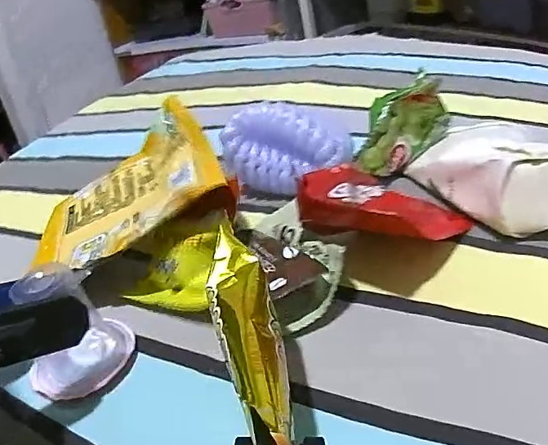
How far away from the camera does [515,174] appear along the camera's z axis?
0.650ft

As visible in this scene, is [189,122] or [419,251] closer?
[419,251]

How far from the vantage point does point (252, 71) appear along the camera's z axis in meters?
0.52

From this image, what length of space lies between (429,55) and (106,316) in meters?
0.41

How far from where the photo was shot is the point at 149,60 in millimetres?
1531

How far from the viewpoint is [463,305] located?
0.592 ft

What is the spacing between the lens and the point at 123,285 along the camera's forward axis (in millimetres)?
231

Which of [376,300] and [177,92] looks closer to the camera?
[376,300]

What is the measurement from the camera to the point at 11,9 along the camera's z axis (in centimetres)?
126.8

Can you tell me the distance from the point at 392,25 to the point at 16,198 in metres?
1.17

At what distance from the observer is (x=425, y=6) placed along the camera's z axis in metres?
1.20

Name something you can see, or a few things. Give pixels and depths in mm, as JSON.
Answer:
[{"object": "gold snack wrapper", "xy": [249, 328], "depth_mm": 128}, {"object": "white tissue pack", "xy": [506, 181], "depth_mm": 200}, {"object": "green wrapper", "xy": [400, 128], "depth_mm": 262}, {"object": "red wrapper", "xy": [376, 206], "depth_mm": 200}]

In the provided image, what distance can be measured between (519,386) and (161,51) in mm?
1496

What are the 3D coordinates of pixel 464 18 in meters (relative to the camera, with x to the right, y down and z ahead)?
(0.488, -0.560, 1.188)

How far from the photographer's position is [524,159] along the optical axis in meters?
0.20

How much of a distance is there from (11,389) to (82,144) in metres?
0.30

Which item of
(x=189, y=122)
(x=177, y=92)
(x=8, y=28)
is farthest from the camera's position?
(x=8, y=28)

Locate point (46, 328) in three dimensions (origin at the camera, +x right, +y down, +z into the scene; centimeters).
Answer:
(-7.5, 3.2, 15.2)
